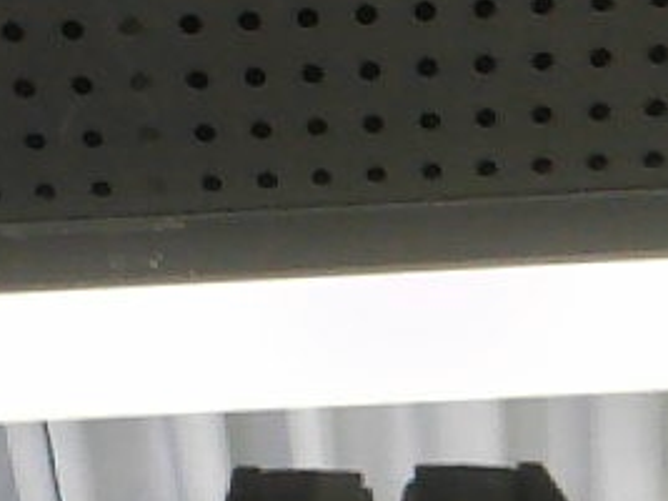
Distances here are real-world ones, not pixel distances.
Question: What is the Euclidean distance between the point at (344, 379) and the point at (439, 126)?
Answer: approx. 3.1 inches

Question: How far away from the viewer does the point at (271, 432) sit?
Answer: approx. 47.6 inches

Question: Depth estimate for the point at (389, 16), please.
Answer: approx. 13.3 inches

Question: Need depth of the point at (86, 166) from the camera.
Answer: approx. 14.2 inches

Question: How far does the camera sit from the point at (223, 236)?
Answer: approx. 14.6 inches

